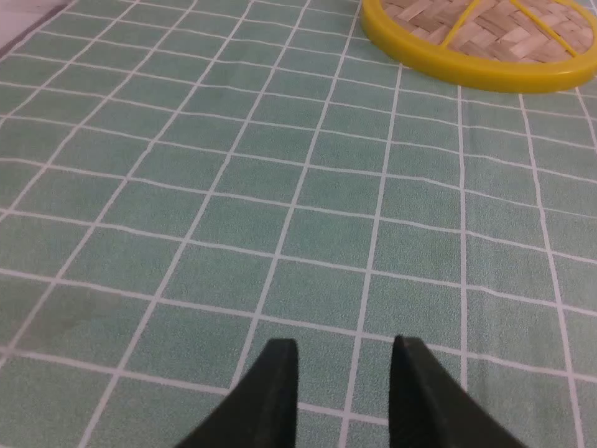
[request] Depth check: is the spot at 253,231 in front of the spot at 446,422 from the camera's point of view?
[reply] no
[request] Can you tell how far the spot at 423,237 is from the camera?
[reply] 305 mm
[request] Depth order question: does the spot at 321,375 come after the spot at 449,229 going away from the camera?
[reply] no
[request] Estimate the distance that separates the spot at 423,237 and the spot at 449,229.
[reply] 18 mm
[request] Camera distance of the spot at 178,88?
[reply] 405 mm
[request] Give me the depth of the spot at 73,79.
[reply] 401 mm
